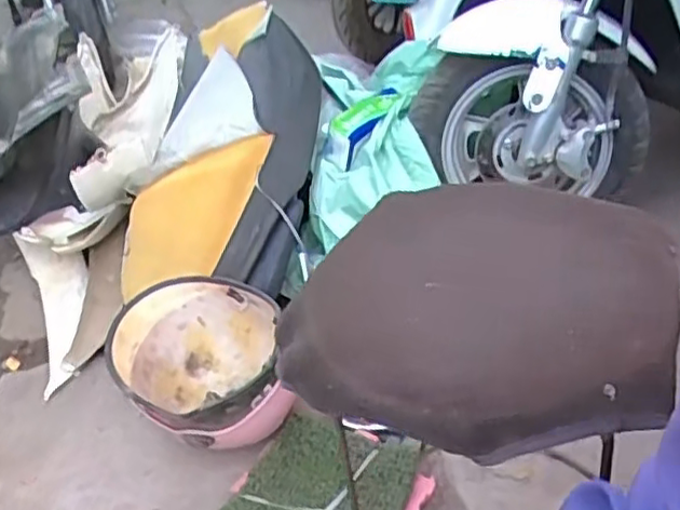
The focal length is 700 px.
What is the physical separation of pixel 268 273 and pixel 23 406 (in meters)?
0.412

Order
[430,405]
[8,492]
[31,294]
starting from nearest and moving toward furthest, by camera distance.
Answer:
1. [430,405]
2. [8,492]
3. [31,294]

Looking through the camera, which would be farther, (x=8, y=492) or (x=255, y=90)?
(x=255, y=90)

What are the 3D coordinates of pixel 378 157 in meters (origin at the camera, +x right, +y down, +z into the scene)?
(0.057, -0.145, 1.043)

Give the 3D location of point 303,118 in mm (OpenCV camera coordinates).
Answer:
(-55, -209, 1078)

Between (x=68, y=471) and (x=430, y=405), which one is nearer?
(x=430, y=405)

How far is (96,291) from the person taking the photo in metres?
1.191

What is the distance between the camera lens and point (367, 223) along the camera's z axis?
69.5cm

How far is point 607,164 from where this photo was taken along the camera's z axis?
3.939 ft

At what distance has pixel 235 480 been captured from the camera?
926 mm

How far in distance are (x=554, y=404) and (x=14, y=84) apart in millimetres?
1108

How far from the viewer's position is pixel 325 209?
42.78 inches

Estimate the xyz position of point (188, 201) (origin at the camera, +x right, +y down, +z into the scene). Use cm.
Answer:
(-22.9, -8.1, 106.1)

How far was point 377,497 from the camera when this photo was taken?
0.845 m

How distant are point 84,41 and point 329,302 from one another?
1.060 m

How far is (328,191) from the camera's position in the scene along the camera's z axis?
3.547 ft

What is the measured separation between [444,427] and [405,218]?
0.267 m

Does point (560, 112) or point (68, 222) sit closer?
point (560, 112)

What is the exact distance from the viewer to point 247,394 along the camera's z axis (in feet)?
2.713

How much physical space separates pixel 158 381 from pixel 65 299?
0.310 metres

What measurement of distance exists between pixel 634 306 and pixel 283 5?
4.666 feet

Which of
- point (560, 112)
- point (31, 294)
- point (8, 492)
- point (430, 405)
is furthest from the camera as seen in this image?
point (31, 294)

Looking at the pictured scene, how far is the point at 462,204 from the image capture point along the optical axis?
2.181 feet
